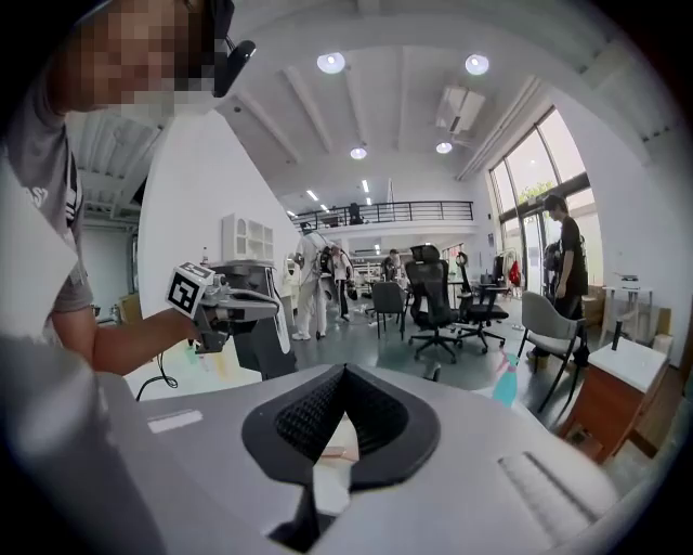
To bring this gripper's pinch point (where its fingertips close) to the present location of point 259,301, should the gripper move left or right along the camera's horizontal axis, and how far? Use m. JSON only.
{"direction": "left", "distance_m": 0.153}

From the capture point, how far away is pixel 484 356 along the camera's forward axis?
56.29 inches

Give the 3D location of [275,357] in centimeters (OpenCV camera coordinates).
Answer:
(-58.5, 62.0, 121.9)

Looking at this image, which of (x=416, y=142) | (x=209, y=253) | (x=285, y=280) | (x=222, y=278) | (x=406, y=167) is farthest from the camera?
(x=406, y=167)

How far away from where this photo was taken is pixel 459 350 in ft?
5.462

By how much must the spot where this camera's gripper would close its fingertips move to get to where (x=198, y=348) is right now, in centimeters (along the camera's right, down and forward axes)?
(-27.6, 7.5, 13.1)

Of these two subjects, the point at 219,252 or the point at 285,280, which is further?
the point at 285,280

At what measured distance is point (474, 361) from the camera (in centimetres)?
138.9

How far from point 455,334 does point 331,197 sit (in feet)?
23.594

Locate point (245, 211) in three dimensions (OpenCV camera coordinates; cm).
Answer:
(-182.2, -124.5, 254.7)

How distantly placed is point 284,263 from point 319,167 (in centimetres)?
521.0

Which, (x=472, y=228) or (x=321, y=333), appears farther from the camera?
(x=472, y=228)

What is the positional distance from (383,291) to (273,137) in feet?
21.550

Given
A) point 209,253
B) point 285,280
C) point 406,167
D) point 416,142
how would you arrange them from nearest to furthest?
point 209,253 < point 285,280 < point 416,142 < point 406,167

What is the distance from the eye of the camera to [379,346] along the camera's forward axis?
208.6 centimetres

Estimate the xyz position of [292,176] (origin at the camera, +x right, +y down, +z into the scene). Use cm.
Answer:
(-244.1, -474.7, 649.0)

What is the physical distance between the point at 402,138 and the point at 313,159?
372.5 cm

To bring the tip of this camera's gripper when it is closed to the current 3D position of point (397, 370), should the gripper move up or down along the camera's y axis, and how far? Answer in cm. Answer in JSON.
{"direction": "down", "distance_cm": 84.0}

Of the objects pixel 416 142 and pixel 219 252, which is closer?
pixel 219 252

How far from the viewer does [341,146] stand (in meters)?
5.673

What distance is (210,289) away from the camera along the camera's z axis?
9.21 inches

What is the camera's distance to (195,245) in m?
1.665

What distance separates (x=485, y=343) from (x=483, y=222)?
570.1 cm

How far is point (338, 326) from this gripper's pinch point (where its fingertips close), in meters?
3.013

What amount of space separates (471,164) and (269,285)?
7399 millimetres

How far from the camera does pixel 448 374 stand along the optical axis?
1284 mm

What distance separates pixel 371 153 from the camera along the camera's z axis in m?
5.787
